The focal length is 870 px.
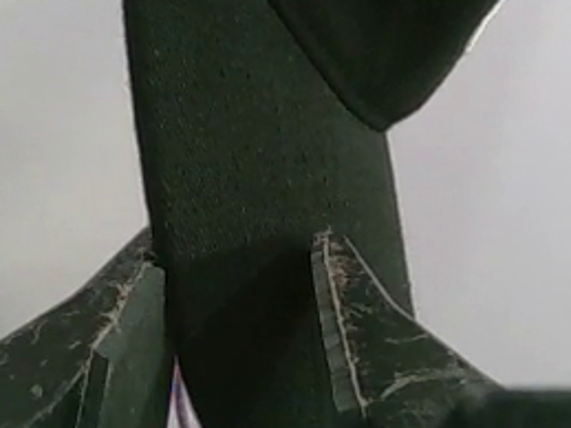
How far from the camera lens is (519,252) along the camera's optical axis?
725mm

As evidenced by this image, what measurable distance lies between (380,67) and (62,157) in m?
0.623

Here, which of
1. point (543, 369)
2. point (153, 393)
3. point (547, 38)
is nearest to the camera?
point (153, 393)

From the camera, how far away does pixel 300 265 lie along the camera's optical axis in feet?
0.485

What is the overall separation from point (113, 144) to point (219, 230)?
0.607 meters

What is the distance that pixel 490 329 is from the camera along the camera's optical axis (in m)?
0.747

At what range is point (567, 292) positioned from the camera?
0.732 metres

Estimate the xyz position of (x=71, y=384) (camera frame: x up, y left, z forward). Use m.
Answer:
(-0.016, 0.021, 0.084)

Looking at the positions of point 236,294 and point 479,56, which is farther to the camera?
point 479,56

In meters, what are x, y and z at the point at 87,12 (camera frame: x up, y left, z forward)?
(0.167, 0.164, 0.703)

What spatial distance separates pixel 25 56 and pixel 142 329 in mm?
648

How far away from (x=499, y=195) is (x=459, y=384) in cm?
65.2

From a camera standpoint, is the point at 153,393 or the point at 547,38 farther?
the point at 547,38

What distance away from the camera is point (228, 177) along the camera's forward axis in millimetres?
139

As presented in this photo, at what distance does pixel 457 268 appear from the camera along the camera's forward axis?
73.3 centimetres

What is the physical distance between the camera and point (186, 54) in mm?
132

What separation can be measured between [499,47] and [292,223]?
1.891ft

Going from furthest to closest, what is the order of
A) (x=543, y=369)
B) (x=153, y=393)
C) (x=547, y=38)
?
(x=543, y=369)
(x=547, y=38)
(x=153, y=393)

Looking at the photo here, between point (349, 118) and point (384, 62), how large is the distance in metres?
0.011

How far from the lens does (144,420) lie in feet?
0.404

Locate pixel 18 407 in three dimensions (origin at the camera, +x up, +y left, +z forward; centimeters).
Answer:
(-1.7, 2.3, 7.6)

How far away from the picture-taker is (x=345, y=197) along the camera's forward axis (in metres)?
0.150
